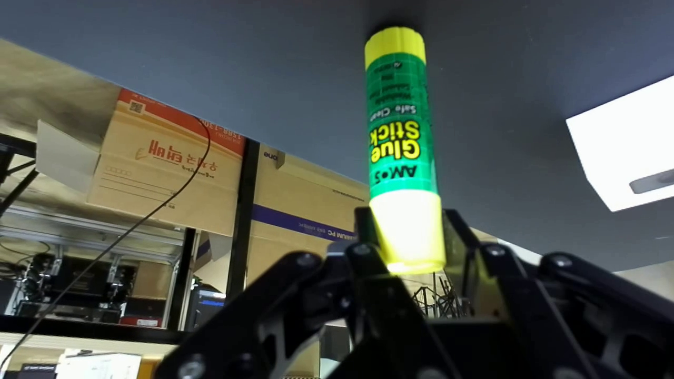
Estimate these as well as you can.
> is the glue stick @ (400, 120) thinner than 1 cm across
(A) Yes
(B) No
B
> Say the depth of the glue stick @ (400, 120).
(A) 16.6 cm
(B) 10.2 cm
A
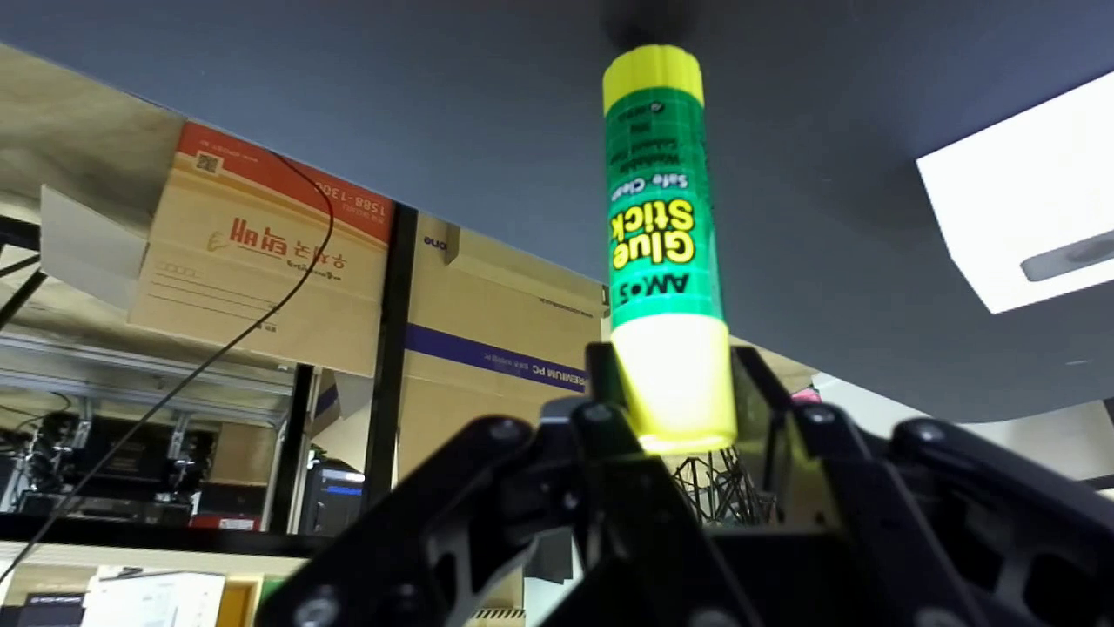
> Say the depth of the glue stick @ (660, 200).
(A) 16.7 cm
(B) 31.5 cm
A
